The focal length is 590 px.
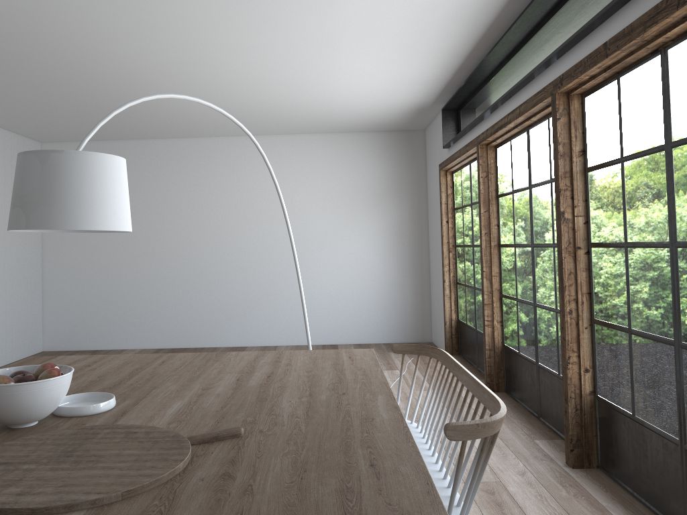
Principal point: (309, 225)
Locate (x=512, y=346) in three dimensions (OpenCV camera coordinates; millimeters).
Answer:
(1684, 999, 4909)

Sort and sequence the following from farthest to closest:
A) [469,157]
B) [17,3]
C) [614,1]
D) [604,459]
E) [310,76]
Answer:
[469,157]
[310,76]
[17,3]
[604,459]
[614,1]

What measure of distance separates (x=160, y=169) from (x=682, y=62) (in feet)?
21.8

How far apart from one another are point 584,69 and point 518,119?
110 centimetres

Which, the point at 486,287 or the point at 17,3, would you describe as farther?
the point at 486,287

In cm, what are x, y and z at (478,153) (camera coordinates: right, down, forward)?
(150, -64, 527)

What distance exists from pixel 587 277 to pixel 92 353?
6.33 metres

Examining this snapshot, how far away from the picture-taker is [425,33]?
4347mm

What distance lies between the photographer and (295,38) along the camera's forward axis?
4368mm

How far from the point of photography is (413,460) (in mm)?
1521

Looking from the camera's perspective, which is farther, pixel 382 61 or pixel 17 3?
pixel 382 61

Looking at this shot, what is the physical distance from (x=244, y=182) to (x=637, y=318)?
5.79m

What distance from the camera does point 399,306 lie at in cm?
791

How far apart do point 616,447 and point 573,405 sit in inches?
12.5

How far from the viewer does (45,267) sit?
8.07 metres

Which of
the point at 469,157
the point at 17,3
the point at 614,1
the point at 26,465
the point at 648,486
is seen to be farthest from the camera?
the point at 469,157

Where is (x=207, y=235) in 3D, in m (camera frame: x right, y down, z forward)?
(-1.38, 0.13, 8.02)

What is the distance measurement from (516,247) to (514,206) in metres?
0.33

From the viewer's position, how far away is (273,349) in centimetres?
764

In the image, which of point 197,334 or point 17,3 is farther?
point 197,334

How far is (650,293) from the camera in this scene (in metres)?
2.78

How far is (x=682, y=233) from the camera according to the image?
8.26 ft

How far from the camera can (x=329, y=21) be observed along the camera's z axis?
406cm
